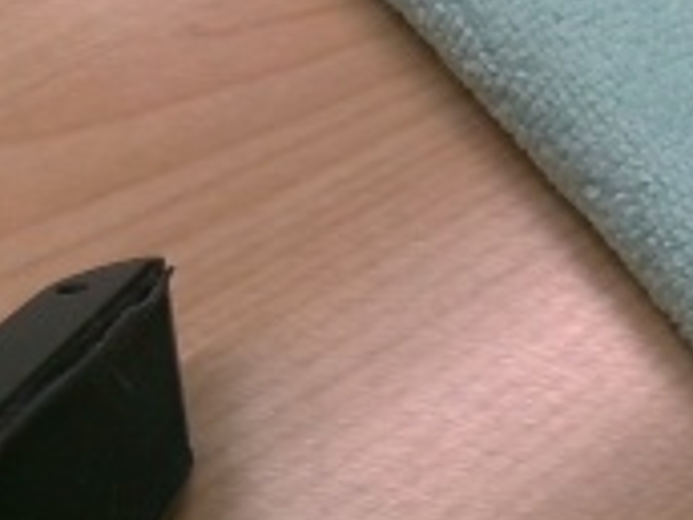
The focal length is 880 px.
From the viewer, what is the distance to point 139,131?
126 millimetres

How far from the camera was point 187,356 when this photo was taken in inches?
4.28

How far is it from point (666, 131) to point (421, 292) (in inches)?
1.40

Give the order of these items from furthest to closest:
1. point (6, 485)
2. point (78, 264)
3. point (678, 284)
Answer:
1. point (78, 264)
2. point (678, 284)
3. point (6, 485)

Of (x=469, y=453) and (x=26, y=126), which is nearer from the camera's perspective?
(x=469, y=453)

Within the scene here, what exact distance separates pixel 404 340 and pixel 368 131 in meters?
0.031

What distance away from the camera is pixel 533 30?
110 mm

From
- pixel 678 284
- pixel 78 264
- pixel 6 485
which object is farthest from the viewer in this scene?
pixel 78 264

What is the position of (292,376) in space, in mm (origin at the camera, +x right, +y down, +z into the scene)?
(-6, 14, 106)

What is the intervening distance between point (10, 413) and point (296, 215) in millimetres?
54

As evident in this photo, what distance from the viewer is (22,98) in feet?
0.428

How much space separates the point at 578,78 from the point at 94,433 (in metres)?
0.068

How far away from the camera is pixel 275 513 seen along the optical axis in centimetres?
9.8

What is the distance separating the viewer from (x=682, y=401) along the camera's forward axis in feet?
0.320

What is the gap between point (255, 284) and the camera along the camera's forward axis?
11.2 centimetres

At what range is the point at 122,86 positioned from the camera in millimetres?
130

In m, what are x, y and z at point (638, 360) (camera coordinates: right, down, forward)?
(0.035, 0.012, 0.101)

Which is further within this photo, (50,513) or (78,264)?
(78,264)

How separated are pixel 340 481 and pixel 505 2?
0.207ft

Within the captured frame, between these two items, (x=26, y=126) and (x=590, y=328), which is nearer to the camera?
(x=590, y=328)

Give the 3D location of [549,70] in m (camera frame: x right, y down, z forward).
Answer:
(0.025, -0.023, 0.106)

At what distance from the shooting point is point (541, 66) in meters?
0.106
